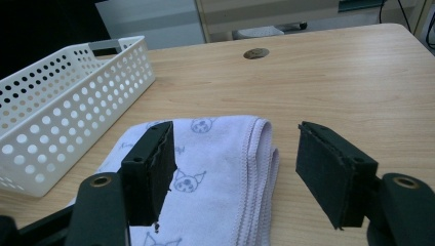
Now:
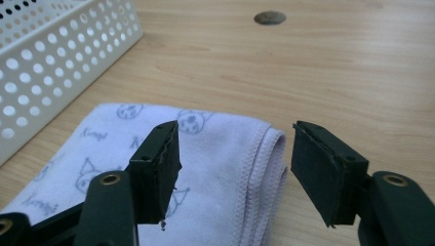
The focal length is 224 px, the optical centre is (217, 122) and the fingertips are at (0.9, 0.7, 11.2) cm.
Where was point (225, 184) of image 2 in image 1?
[232, 162]
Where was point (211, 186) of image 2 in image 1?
[222, 165]
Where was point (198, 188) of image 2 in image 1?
[213, 169]
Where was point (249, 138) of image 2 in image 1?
[245, 127]
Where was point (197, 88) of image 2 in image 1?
[203, 110]
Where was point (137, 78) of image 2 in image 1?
[155, 110]
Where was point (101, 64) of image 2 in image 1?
[125, 102]
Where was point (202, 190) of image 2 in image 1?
[216, 169]
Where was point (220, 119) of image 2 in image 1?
[222, 119]
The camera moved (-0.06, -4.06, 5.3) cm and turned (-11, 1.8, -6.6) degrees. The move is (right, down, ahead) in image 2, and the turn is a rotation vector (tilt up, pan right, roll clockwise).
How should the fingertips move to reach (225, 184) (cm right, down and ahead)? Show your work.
Match in image 1: (232, 162)
Lens distortion: small
With the camera's turn undone = (232, 162) rotated by (11, -1.8, 6.6) degrees = (223, 120)
Shift in y = 120 - 184 = -64 px
Pixels from centre = 120 - 122 = -2 px
Depth = (focal length * move down - pixels from centre * move ahead) / shift = (224 * (-4.06) - (-2) * 5.3) / (-64) = (-909.44 - (-10.6)) / (-64) = -898.84 / (-64) = 14.0 cm
Right of the camera = (x - centre x) * depth / focal length = (225 - 217) * 14.0 / 224 = 0.5 cm
Down from the camera = (y - centre y) * depth / focal length = (184 - 122) * 14.0 / 224 = 3.9 cm
Offset = (right, down, depth) - fingertips = (0.5, 3.9, 14.0) - (0.9, 0.7, 11.2) = (-0.4, 3.2, 2.8) cm
Between the fingers? no
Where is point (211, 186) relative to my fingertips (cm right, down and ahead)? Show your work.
Match in image 1: (222, 165)
Lens distortion: small
With the camera's turn undone = (222, 165) rotated by (11, -1.8, 6.6) degrees = (212, 121)
Shift in y = 121 - 186 = -65 px
Pixels from centre = 121 - 122 = -1 px
Depth = (focal length * move down - pixels from centre * move ahead) / shift = (224 * (-4.06) - (-1) * 5.3) / (-65) = (-909.44 - (-5.3)) / (-65) = -904.14 / (-65) = 13.9 cm
Right of the camera = (x - centre x) * depth / focal length = (211 - 217) * 13.9 / 224 = -0.4 cm
Down from the camera = (y - centre y) * depth / focal length = (186 - 122) * 13.9 / 224 = 4.0 cm
Offset = (right, down, depth) - fingertips = (-0.4, 4.0, 13.9) - (0.9, 0.7, 11.2) = (-1.3, 3.3, 2.7) cm
Between the fingers? no
